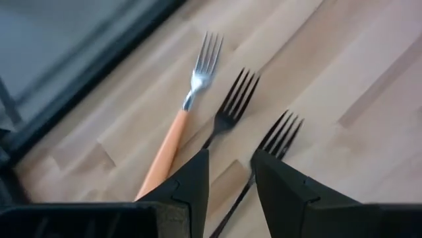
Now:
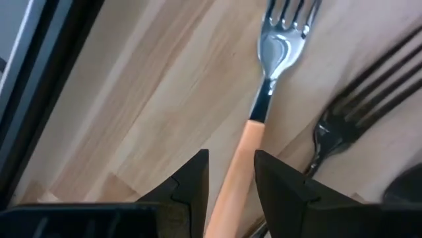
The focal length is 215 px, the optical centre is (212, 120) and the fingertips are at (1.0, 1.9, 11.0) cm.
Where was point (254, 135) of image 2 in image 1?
[182, 117]
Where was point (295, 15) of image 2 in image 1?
[208, 69]
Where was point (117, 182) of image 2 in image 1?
[100, 149]
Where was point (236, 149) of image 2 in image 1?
[171, 126]
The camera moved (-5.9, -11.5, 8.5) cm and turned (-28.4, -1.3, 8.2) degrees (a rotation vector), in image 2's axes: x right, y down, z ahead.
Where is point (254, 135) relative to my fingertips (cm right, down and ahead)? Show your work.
In image 1: (182, 117)
Lens distortion: small
With the camera's turn undone = (182, 117) rotated by (28.4, 1.3, -8.2) degrees = (175, 5)
Shift in y = 5 − 135 = -130 px
Pixels from centre = 5 − 120 = -115 px
Depth = (focal length × move down − pixels from centre × move ahead) ÷ shift = (215 × (-11.5) − (-115) × 8.5) ÷ (-130) = (-2472.5 − (-977.5)) ÷ (-130) = -1495 ÷ (-130) = 11.5 cm
Right of the camera = (x − centre x) × depth ÷ focal length = (254 − 212) × 11.5 ÷ 215 = 2.2 cm
Down from the camera = (y − centre y) × depth ÷ focal length = (135 − 120) × 11.5 ÷ 215 = 0.8 cm
From the fingertips = (right, down, depth) − fingertips = (2.2, 0.8, 11.5) − (1.0, 1.9, 11.0) = (1.2, -1.1, 0.5) cm
Would closing now pinch that exact spot? maybe
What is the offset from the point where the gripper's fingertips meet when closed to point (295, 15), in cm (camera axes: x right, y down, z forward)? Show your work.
In image 1: (208, 69)
Lens distortion: small
With the camera's turn undone = (208, 69) rotated by (28.4, 1.3, -8.2) degrees = (194, -70)
Shift in x = 194 − 295 = -101 px
Pixels from centre = 194 − 212 = -18 px
Depth = (focal length × move right − pixels from centre × move ahead) ÷ shift = (215 × (-5.9) − (-18) × 8.5) ÷ (-101) = (-1268.5 − (-153)) ÷ (-101) = -1115.5 ÷ (-101) = 11.0 cm
Right of the camera = (x − centre x) × depth ÷ focal length = (295 − 212) × 11.0 ÷ 215 = 4.2 cm
Down from the camera = (y − centre y) × depth ÷ focal length = (15 − 120) × 11.0 ÷ 215 = -5.4 cm
From the fingertips = (right, down, depth) − fingertips = (4.2, -5.4, 11.0) − (1.0, 1.9, 11.0) = (3.2, -7.3, 0.0) cm
Would closing now pinch that exact spot? no
